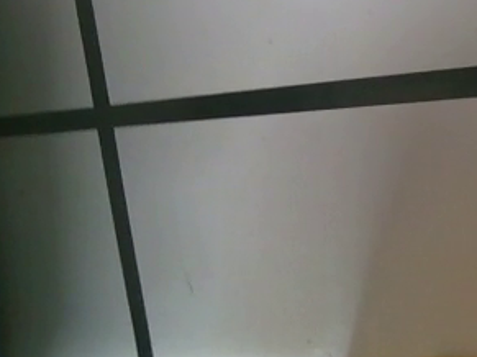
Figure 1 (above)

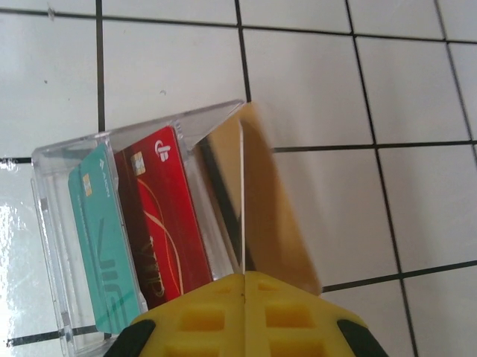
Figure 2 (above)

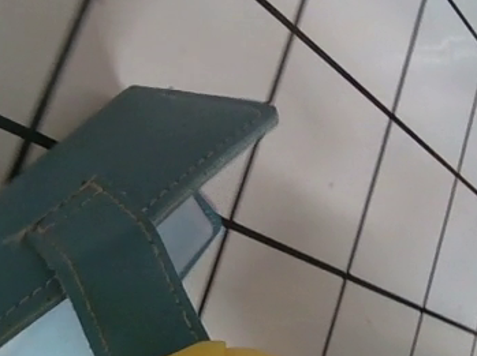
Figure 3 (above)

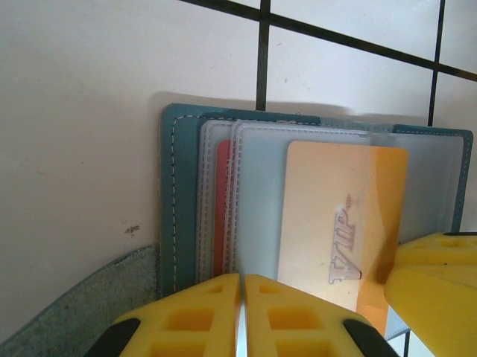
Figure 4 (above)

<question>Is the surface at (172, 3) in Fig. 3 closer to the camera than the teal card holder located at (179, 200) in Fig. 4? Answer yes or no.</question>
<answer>no</answer>
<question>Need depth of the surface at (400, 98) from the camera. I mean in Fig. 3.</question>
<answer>335 millimetres</answer>
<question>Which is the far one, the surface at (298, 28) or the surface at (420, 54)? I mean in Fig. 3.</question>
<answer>the surface at (420, 54)</answer>
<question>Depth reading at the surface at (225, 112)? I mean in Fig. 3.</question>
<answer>134 millimetres</answer>
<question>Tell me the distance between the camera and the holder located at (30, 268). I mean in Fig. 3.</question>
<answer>114 millimetres</answer>
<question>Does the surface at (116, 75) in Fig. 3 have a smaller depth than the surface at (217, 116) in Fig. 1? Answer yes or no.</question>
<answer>no</answer>
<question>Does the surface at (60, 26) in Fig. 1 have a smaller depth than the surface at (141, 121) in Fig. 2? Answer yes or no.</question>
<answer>yes</answer>
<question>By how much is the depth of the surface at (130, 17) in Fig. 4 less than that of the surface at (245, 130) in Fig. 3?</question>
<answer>46 millimetres</answer>
